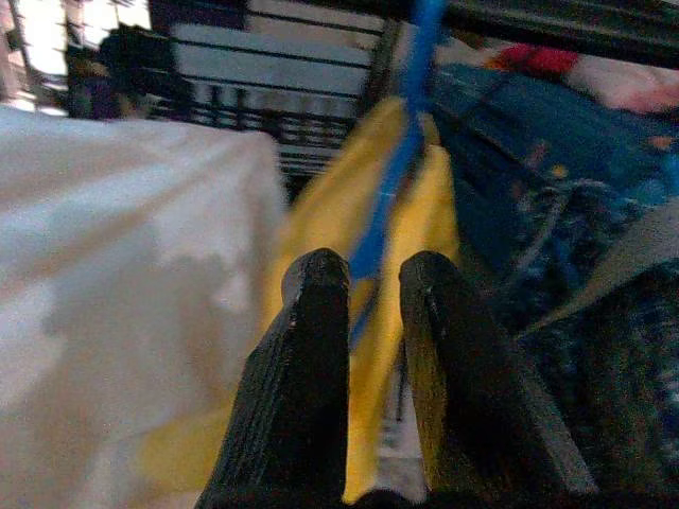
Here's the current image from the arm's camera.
between the spot at (411,320) and the spot at (479,353) which is further from camera
the spot at (411,320)

Checking: how far is the spot at (479,353) from the spot at (243,388)? A rough figure will do.
around 4 centimetres

distance from camera to the spot at (471,450)? A rough figure will do.
around 6 centimetres

Estimate the camera's range to the spot at (243,388). A rough figure will do.
around 7 centimetres

How far does the camera sit from the spot at (288,370)? A rough figure will do.
around 6 centimetres

Give the range difference of the spot at (310,276) relative to the spot at (311,382). A rough figure will do.
around 2 centimetres

